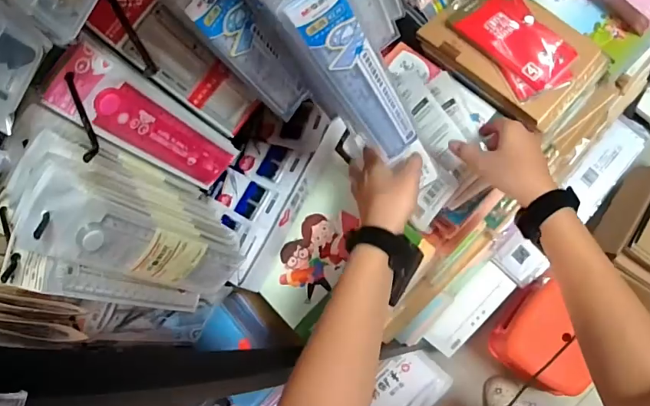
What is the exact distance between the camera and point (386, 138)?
39.9 centimetres

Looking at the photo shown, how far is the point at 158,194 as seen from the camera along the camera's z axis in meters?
0.345

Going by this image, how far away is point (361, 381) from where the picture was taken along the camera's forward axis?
0.373 meters

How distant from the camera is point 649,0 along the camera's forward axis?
47.0 centimetres

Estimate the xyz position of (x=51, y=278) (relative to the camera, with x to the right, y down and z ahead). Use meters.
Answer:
(-0.182, 0.049, 0.267)

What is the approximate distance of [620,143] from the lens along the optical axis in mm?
1111

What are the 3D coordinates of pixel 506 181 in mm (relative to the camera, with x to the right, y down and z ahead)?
(171, -20, 423)

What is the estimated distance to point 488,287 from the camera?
45.02 inches

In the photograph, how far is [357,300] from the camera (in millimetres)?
394

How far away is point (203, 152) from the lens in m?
0.405

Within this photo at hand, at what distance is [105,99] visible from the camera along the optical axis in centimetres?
29.2
